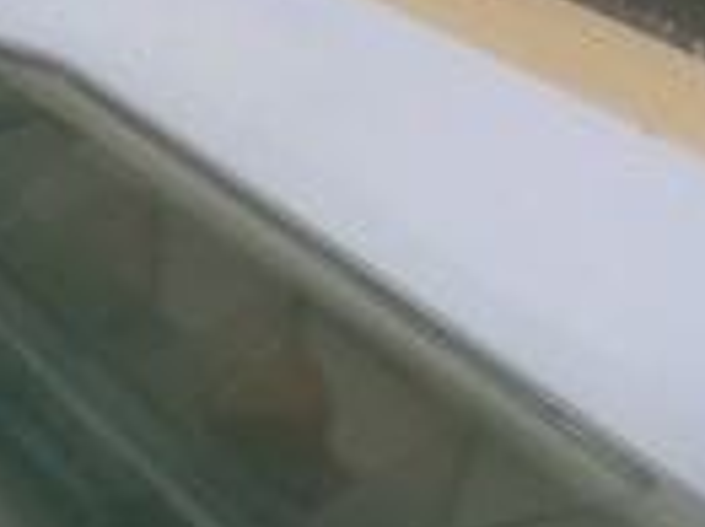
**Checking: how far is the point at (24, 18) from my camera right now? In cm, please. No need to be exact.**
41 cm

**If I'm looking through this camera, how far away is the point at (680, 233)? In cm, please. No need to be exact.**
36 cm

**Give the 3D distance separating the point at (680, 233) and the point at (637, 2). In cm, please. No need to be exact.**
173 cm

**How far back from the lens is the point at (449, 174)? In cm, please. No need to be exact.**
37 cm

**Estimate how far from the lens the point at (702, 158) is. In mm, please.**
394 mm

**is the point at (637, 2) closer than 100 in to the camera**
yes

